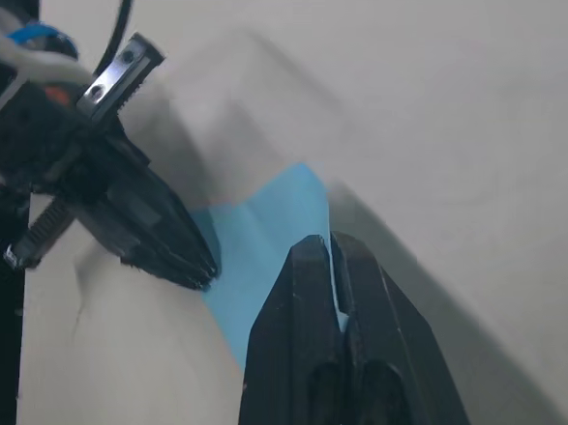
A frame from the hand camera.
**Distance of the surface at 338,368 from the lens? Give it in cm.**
6.1

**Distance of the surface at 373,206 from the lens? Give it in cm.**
13.3

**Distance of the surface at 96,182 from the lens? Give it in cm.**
16.6

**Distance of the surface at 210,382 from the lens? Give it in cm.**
13.5

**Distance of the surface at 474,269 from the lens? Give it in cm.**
11.0

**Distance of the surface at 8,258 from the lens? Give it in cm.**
19.2

